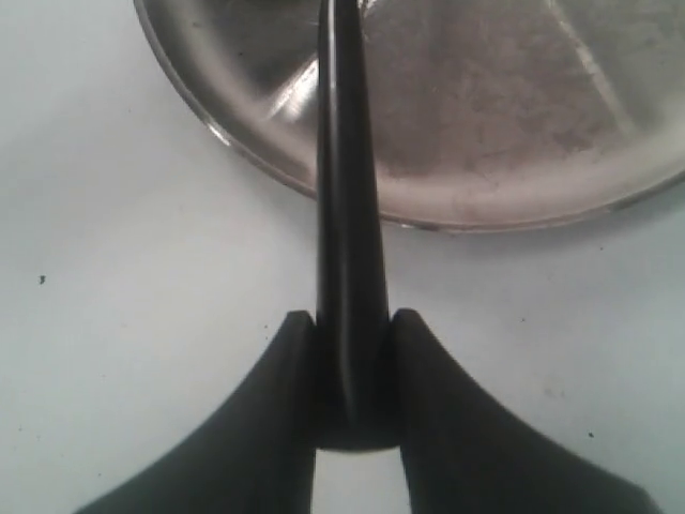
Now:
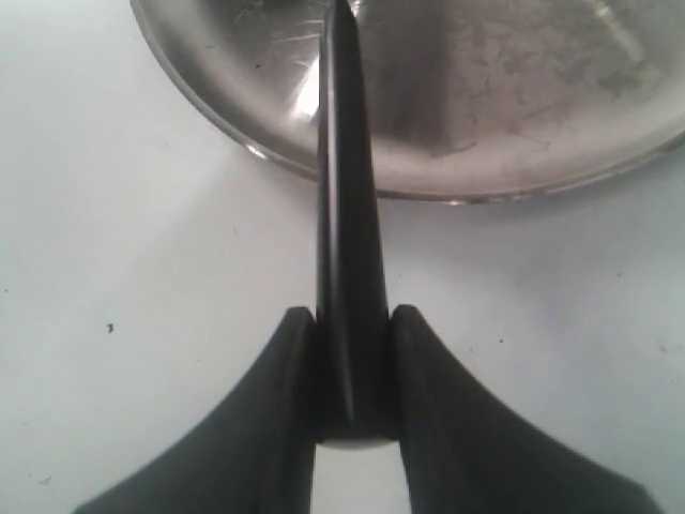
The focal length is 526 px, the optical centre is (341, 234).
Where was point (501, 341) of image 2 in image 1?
hidden
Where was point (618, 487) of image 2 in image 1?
on the gripper
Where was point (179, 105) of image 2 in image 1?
[161, 78]
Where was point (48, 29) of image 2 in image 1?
out of view
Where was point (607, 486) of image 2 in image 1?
on the gripper
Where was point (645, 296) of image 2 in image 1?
[556, 341]
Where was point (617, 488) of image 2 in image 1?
on the gripper
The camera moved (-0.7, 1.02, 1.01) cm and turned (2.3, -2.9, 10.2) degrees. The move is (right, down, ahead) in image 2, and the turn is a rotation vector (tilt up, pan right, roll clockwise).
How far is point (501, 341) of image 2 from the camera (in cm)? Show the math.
Match in image 1: hidden, so can't triangulate
Depth ≈ 17.7 cm
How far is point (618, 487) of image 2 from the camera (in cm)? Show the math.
Match in image 1: it moves with the camera, so can't triangulate
Depth ≈ 6.1 cm
